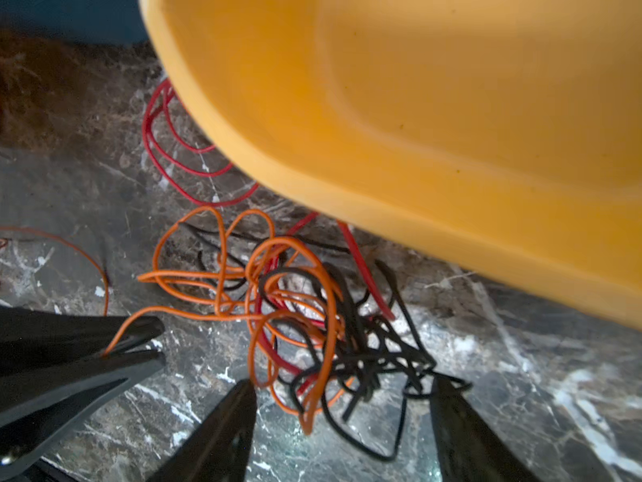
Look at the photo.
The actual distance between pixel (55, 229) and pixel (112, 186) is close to 7.4 centimeters.
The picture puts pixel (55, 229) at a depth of 20.9 centimeters.
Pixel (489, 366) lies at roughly 10.9 centimeters from the camera.
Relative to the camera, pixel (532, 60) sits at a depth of 7.9 centimeters.
